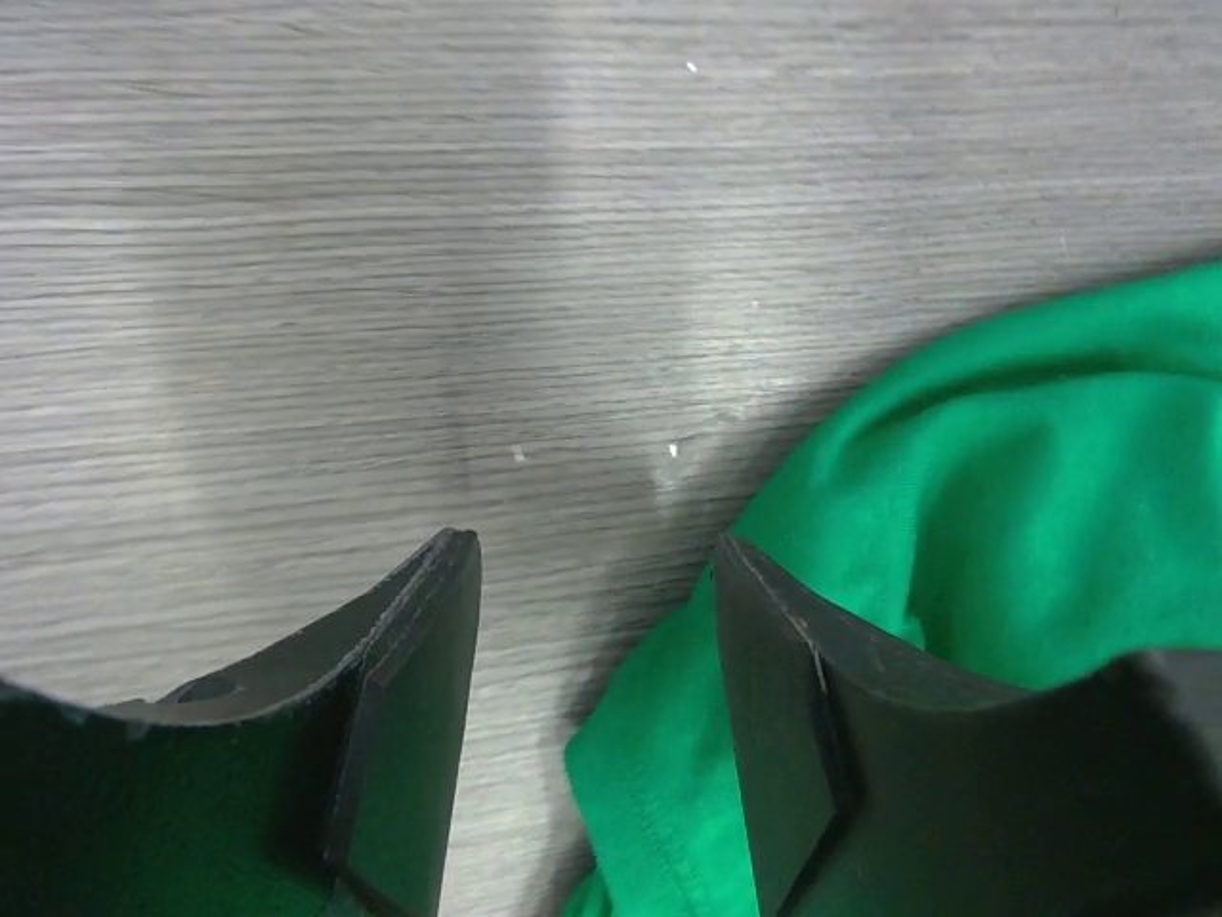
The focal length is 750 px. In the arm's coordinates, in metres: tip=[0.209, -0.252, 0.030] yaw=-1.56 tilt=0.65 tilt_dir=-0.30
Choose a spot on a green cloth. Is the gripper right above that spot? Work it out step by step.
Green cloth: pixel (1007, 505)
Spot straight below the gripper: (576, 521)
Offset right in the image ≈ 0.087 m
Offset up in the image ≈ 0.007 m
Image right, in the arm's axes = (cos(yaw), sin(yaw)) = (cos(-1.56), sin(-1.56)) = (0.011, -1.000)
Image up, in the arm's axes = (-sin(yaw), cos(yaw)) = (1.000, 0.011)
Move = offset right · image right + offset up · image up = 0.087 · (0.011, -1.000) + 0.007 · (1.000, 0.011) = (0.008, -0.087) m
New position = tip + move = (0.209, -0.252) + (0.008, -0.087) = (0.217, -0.339) m
Length of the move = √(0.008² + (-0.087)²) = 0.087 m
Lined up (within 0.02 m)? 0.087 ≥ 0.02, so no
